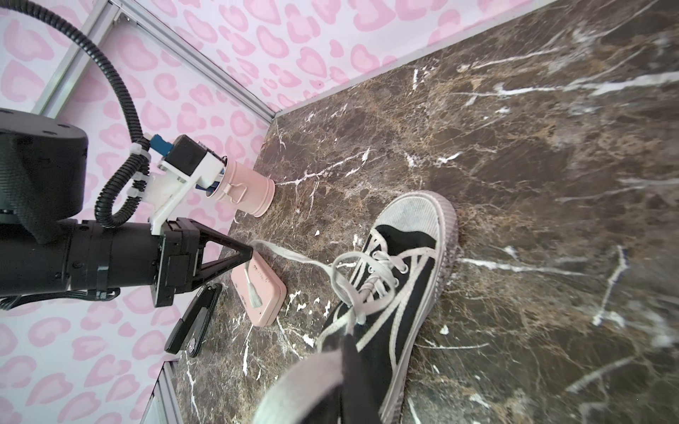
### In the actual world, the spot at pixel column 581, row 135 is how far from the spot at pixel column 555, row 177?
1.5 inches.

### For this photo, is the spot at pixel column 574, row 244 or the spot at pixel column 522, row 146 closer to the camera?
The spot at pixel column 574, row 244.

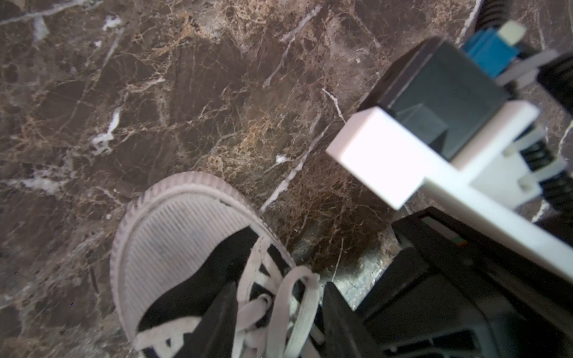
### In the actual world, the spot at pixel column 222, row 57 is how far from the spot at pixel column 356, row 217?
6.1 inches.

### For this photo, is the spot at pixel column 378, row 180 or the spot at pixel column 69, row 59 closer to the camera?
The spot at pixel column 378, row 180.

